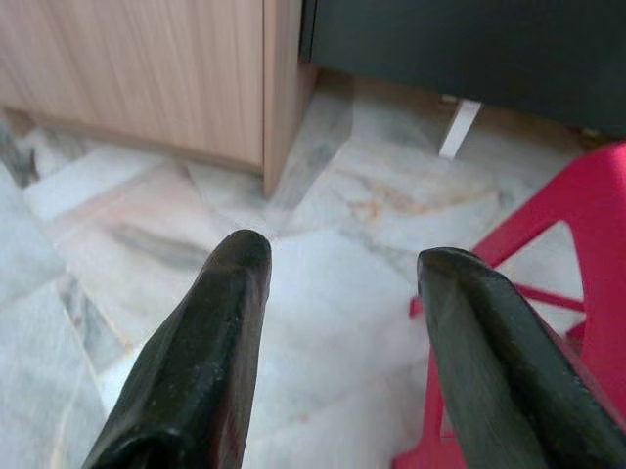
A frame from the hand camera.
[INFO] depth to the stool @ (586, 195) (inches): 13.9
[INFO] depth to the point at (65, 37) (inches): 24.5
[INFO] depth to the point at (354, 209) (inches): 33.6
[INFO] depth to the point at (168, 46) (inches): 23.5
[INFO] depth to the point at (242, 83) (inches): 24.5
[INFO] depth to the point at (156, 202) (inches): 31.9
